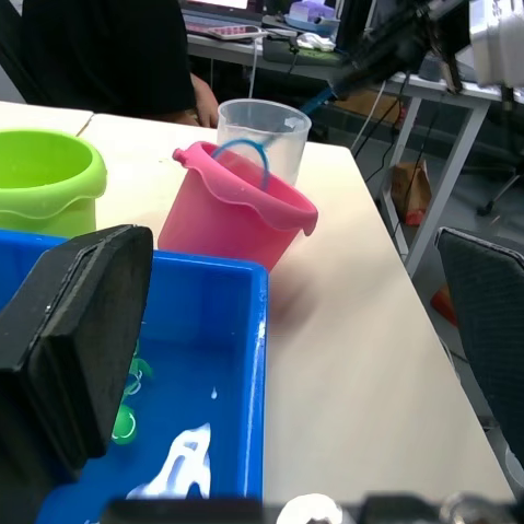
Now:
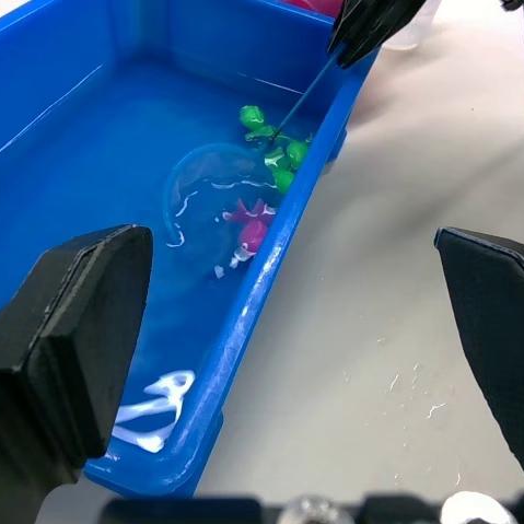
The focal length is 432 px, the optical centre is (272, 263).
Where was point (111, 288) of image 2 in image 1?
on the gripper
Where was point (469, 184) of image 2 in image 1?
[353, 332]
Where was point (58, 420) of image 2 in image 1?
on the gripper
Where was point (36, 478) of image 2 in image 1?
on the gripper
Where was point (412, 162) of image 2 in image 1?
[297, 326]
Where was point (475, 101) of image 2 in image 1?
[332, 247]
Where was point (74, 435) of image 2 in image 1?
on the gripper
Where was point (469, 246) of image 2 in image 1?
on the gripper
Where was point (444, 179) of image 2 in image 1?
[330, 335]
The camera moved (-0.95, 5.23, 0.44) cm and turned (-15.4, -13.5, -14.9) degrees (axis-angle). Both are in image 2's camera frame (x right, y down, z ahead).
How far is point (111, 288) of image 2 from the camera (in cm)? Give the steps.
Match in image 1: it moves with the camera, so can't triangulate
Estimated depth ≈ 7.0 cm
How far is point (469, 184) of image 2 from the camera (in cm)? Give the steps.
Match in image 1: (353, 332)
Lens distortion: small
With the camera's turn undone = (353, 332) rotated by (15.4, 13.5, 14.9) degrees = (456, 250)
Shift in y = 250 − 184 = 66 px
Pixels from centre = 250 − 263 = -13 px
Depth = (focal length × move down − pixels from centre × move ahead) / shift = (432 × 5.23 − (-13) × 0.44) / 66 = (2259.36 − (-5.72)) / 66 = 2265.08 / 66 = 34.3 cm
